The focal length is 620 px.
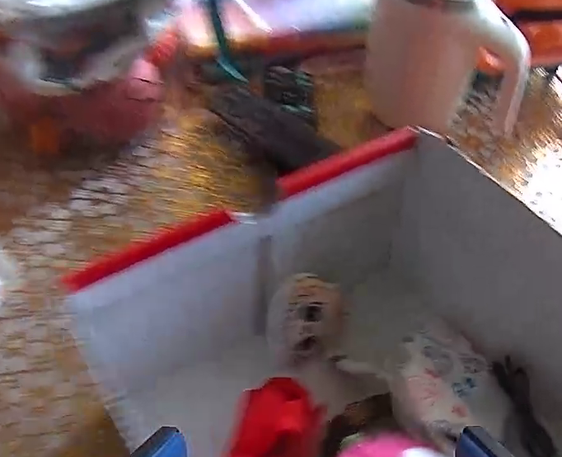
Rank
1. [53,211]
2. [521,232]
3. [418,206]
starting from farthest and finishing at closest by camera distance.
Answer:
1. [53,211]
2. [418,206]
3. [521,232]

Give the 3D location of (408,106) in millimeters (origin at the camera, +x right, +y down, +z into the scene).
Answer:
(102, -101, 490)

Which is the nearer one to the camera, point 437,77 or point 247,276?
point 247,276

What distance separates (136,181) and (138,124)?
0.05 m

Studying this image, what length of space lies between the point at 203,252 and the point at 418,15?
25.9cm

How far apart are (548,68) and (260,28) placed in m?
0.30

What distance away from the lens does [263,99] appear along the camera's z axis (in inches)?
19.31

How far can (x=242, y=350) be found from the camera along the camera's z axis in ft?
1.15

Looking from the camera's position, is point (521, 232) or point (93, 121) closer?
point (521, 232)

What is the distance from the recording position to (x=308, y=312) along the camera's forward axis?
1.095 feet

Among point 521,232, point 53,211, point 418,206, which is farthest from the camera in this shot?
point 53,211

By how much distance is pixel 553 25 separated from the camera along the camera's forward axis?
54.5cm

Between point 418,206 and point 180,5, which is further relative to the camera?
point 180,5

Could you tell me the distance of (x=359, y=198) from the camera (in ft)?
1.10

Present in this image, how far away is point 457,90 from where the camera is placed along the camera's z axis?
0.48 metres

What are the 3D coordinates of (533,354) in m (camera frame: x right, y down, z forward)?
(0.137, 0.067, 0.310)

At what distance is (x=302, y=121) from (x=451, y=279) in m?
0.19

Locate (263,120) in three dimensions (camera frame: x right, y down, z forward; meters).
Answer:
(-0.014, -0.084, 0.472)

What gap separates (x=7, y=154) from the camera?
18.74 inches

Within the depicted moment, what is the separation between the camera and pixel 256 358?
0.35 m

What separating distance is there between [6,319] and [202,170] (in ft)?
0.61

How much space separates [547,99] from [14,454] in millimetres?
553

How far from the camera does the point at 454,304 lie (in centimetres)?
35.0
